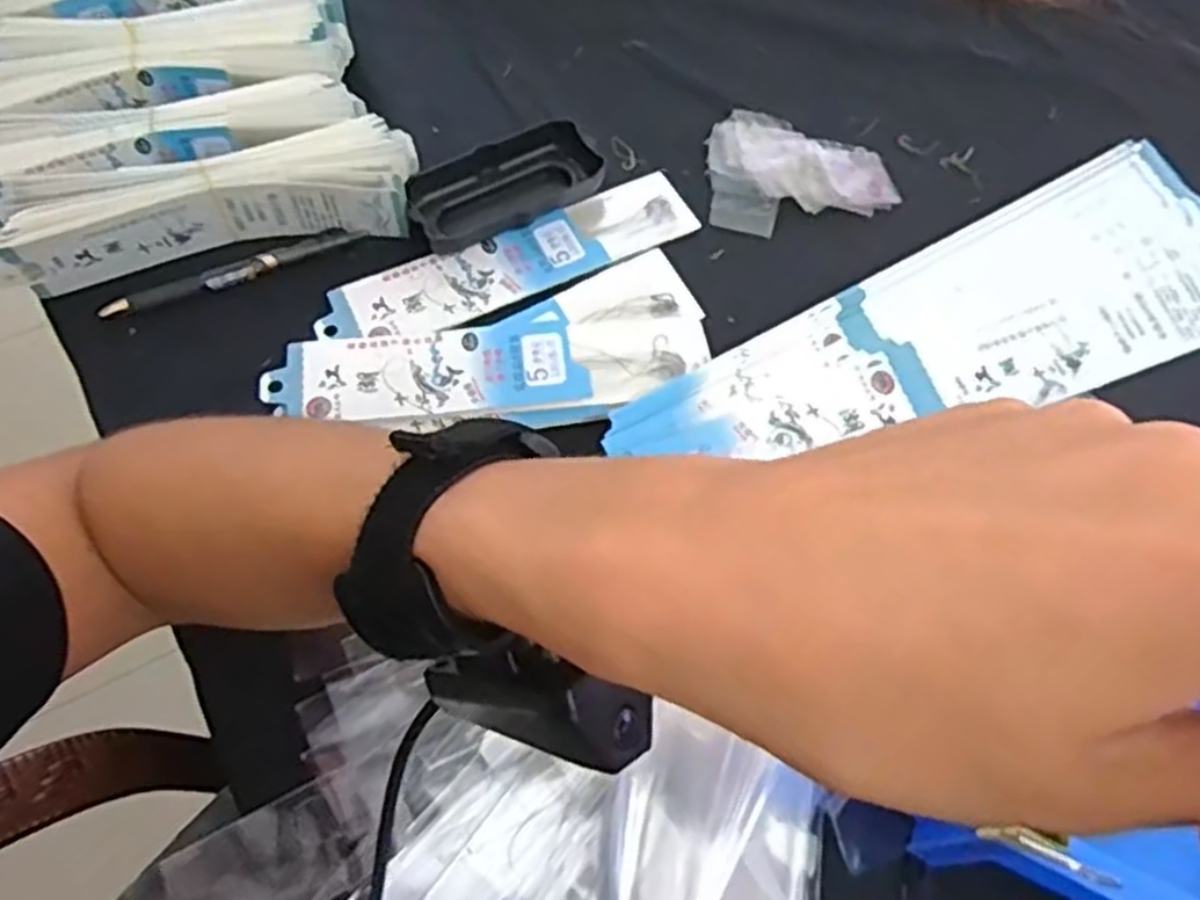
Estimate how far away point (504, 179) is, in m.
0.500
